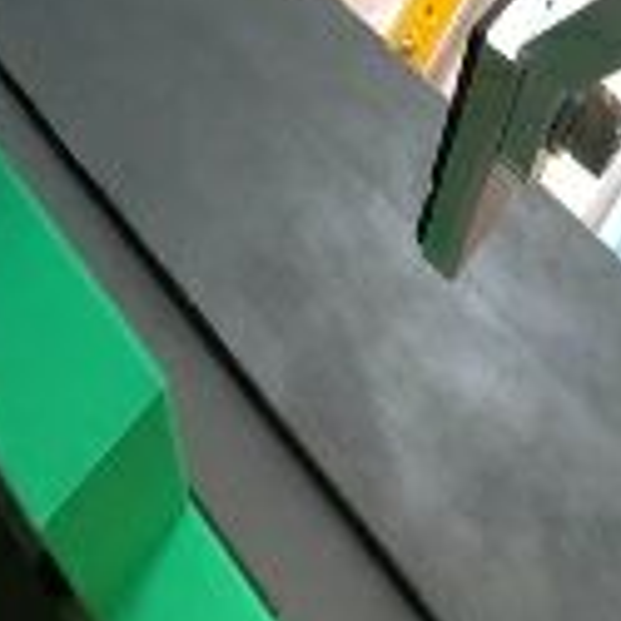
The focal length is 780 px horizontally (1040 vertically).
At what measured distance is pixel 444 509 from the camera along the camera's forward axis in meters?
0.390

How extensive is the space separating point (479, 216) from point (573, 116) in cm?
1.9

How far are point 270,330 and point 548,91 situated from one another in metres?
0.317

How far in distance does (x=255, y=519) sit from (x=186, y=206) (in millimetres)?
158

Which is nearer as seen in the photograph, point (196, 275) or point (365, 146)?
point (196, 275)

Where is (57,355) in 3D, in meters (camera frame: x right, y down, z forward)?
(-0.048, 0.006, 0.145)

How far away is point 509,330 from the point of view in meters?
0.434

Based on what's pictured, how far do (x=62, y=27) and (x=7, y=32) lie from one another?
0.035m

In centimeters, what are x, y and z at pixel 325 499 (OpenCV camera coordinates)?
(0.6, 6.8, 39.0)

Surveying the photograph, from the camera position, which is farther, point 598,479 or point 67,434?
point 598,479

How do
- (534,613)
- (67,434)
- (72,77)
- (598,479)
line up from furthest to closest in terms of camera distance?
1. (72,77)
2. (598,479)
3. (534,613)
4. (67,434)

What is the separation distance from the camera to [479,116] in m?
0.110

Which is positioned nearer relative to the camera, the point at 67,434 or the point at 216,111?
the point at 67,434

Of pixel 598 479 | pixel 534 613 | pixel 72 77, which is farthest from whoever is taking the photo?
pixel 72 77

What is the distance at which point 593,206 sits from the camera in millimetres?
539

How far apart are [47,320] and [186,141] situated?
31.9cm

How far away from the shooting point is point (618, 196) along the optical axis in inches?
20.99

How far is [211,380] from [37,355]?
0.811ft

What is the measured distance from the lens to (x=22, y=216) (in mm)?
154

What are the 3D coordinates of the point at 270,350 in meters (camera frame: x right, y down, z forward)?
(-0.021, 0.015, 0.410)

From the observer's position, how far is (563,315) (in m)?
0.442

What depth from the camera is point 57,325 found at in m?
0.147

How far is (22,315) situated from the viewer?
14.7 cm
